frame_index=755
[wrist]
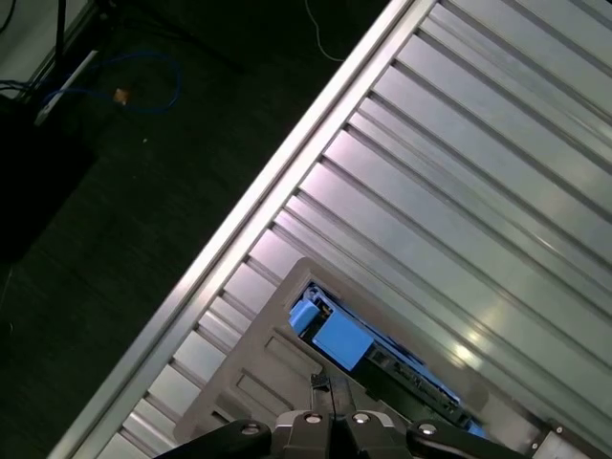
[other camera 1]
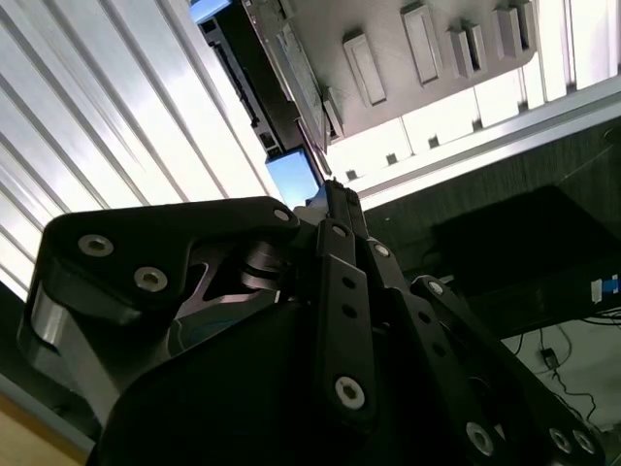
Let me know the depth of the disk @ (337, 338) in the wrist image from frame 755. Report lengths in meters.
0.199
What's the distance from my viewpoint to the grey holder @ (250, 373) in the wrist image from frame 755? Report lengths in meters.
0.343
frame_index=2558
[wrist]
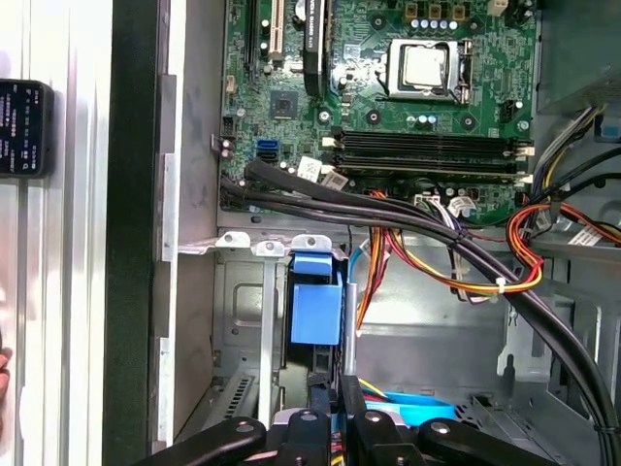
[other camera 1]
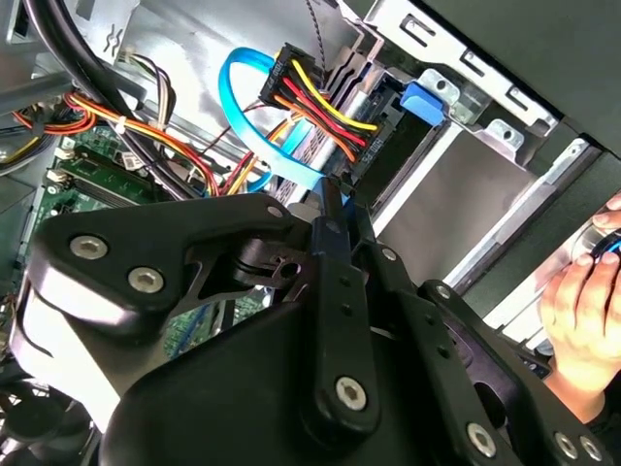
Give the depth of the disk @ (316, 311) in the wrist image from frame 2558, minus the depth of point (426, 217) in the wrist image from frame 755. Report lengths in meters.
-0.193
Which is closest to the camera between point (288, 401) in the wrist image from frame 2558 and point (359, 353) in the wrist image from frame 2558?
point (288, 401) in the wrist image from frame 2558
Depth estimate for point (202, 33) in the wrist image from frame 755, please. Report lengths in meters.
1.203
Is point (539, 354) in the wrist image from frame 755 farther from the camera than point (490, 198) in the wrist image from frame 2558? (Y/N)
Y
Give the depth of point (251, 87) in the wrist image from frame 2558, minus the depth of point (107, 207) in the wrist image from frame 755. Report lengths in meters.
-0.868
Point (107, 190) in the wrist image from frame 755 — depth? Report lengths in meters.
1.172
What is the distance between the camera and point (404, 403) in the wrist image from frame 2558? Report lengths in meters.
0.215
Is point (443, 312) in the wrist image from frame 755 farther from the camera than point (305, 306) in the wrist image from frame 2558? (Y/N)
Y
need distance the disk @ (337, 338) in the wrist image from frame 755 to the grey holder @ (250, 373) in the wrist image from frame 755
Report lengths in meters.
0.174
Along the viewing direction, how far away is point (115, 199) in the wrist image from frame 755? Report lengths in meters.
1.170
